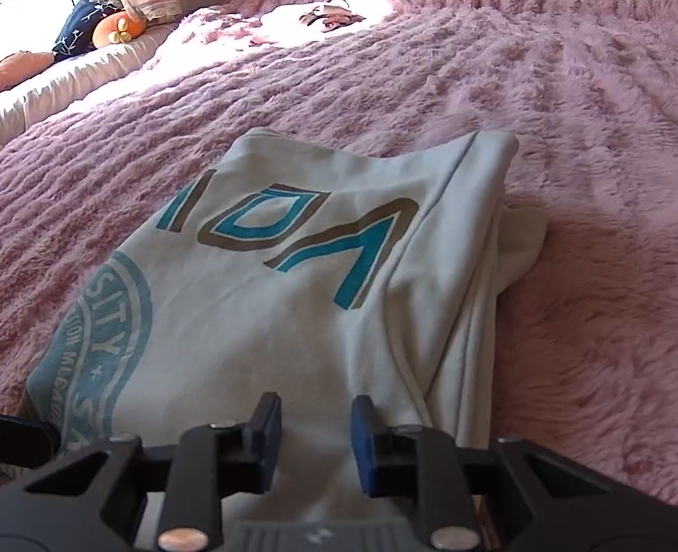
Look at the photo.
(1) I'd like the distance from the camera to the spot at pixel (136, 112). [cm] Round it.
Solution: That's 75 cm.
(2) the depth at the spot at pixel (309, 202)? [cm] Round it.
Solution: Looks like 28 cm.
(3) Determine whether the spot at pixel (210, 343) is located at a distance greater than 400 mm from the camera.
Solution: no
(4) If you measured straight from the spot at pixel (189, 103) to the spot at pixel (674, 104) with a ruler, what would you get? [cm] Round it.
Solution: It's about 76 cm.
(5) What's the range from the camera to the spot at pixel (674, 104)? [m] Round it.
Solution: About 0.39 m from the camera.
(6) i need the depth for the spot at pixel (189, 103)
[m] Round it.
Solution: The camera is 0.77 m from the spot at pixel (189, 103).
